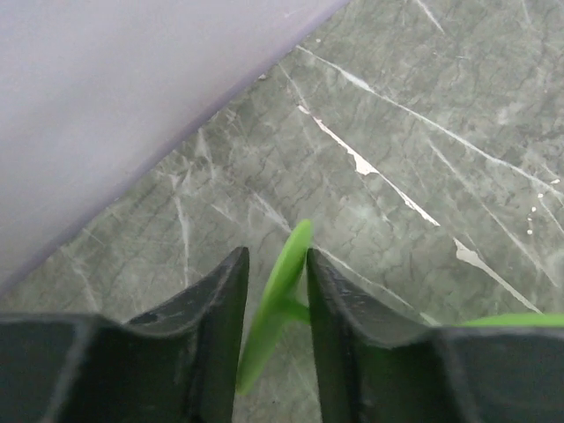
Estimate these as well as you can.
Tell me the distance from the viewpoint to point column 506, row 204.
Roughly 7.2in.
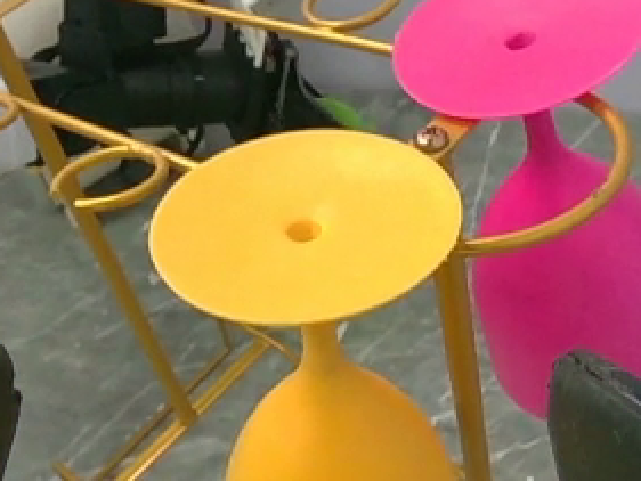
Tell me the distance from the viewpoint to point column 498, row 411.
Roughly 22.4in.
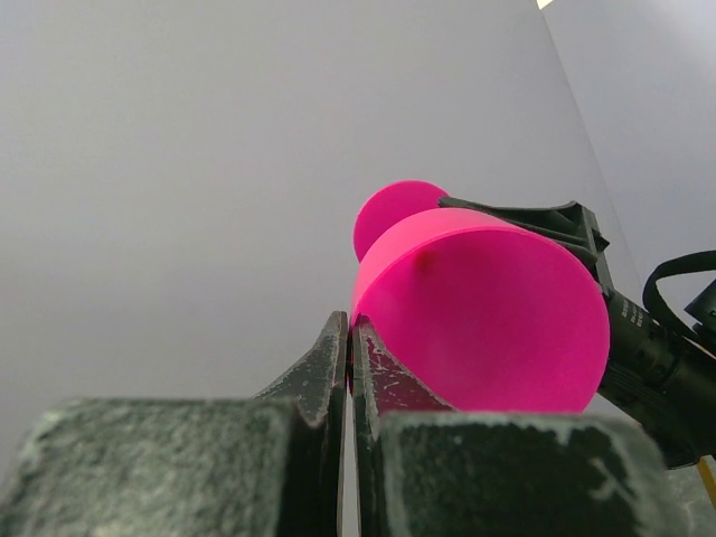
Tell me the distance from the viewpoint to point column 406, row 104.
Roughly 30.1in.
